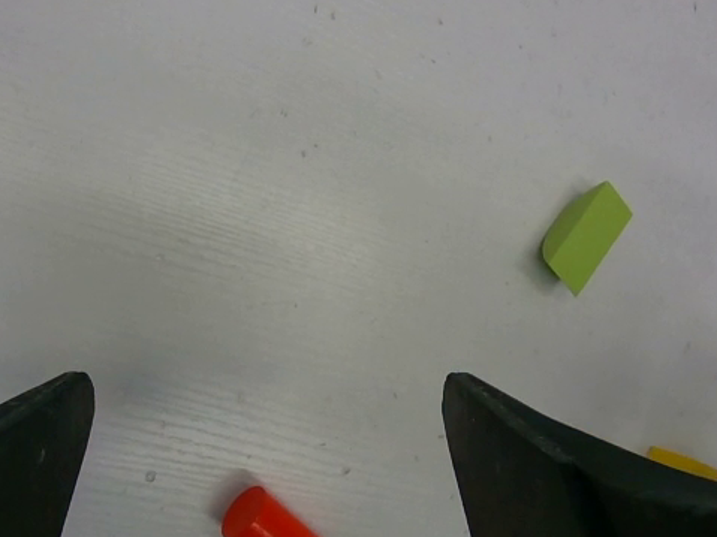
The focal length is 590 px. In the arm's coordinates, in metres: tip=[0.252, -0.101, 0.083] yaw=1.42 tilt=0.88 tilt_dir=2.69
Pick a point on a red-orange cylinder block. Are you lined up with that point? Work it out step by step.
Red-orange cylinder block: at (259, 524)
Going straight down, the gripper lands at: (195, 377)
Error right in the image ~ 0.022 m
Error up in the image ~ -0.056 m
Image right, in the arm's axes = (cos(yaw), sin(yaw)) = (cos(1.42), sin(1.42)) = (0.150, 0.989)
Image up, in the arm's axes = (-sin(yaw), cos(yaw)) = (-0.989, 0.150)
Move = error right * image right + error up * image up = 0.022 * (0.150, 0.989) + (-0.056) * (-0.989, 0.150) = (0.059, 0.013) m
Goal = tip + move = (0.252, -0.101) + (0.059, 0.013) = (0.311, -0.088) m
Distance to move = sqrt(0.059**2 + 0.013**2) = 0.060 m
Lined up (within 0.02 m)? 0.060 >= 0.02, so no
